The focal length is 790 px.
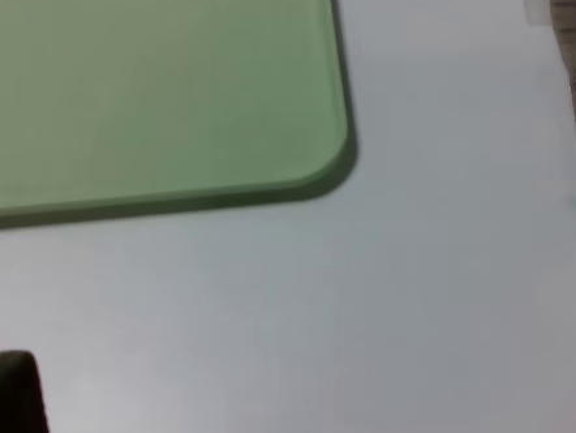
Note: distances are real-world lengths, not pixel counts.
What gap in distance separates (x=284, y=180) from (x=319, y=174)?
1.8 centimetres

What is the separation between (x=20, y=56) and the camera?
0.441 m

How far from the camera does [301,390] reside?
0.352 metres

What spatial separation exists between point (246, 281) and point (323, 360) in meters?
0.053

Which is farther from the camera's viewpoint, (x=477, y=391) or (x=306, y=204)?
(x=306, y=204)

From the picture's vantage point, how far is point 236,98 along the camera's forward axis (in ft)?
1.388

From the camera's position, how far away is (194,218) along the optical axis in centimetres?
39.7

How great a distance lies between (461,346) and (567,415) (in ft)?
0.172

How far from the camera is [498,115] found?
1.370 feet

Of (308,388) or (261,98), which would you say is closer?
(308,388)

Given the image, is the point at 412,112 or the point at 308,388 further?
the point at 412,112

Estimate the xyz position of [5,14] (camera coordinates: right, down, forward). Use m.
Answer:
(-0.159, -0.114, 0.455)

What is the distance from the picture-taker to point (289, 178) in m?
0.394

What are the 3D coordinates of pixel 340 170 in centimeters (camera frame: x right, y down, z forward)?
(2.7, -2.4, 40.5)

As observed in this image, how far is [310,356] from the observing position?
14.15 inches

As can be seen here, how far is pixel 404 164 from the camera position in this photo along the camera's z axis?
406mm

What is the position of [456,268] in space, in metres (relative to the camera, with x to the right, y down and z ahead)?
(0.081, 0.025, 0.377)

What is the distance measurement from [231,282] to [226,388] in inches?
1.99

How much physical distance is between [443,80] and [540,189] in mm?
82

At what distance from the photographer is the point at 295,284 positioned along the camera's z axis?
1.237ft
